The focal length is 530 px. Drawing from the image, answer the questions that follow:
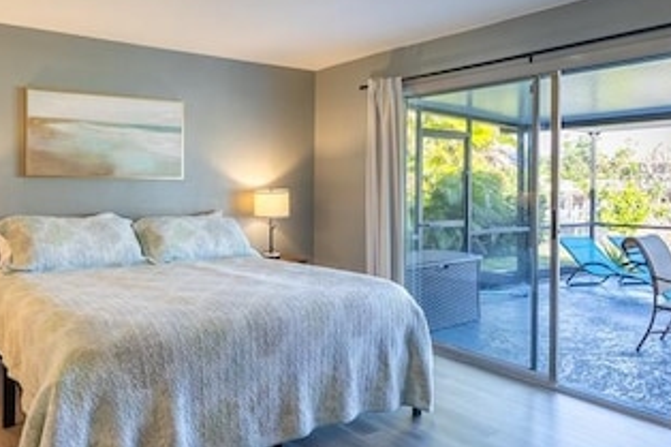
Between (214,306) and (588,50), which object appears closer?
(214,306)

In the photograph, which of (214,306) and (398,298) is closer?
(214,306)

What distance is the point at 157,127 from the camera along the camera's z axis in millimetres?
4046

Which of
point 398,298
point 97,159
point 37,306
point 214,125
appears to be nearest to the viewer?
point 37,306

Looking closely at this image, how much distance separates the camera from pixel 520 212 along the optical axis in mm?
3947

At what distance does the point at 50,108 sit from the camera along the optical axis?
348 cm

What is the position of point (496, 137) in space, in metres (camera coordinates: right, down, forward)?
(1.11, -0.64, 4.12)

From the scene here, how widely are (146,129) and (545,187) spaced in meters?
2.88

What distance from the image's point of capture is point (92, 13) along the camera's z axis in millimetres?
3189

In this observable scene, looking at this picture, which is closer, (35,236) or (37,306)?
(37,306)

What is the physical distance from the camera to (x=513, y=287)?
4066mm

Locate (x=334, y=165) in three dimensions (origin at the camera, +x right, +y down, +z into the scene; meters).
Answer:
(-0.06, -0.56, 5.06)

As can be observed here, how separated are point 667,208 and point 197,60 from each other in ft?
16.1

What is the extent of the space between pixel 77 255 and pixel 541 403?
2.97 metres

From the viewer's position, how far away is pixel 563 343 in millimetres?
4677

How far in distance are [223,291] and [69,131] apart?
6.54 feet

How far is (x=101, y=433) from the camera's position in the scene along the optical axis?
1872mm

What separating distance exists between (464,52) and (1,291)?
3.46m

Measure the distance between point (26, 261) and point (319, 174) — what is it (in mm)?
2925

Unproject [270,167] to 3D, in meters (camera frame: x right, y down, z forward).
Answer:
(-0.65, -0.53, 4.92)

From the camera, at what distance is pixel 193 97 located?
4.31 m

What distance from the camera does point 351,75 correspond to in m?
4.84

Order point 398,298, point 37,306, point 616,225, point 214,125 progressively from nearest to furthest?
point 37,306, point 398,298, point 214,125, point 616,225
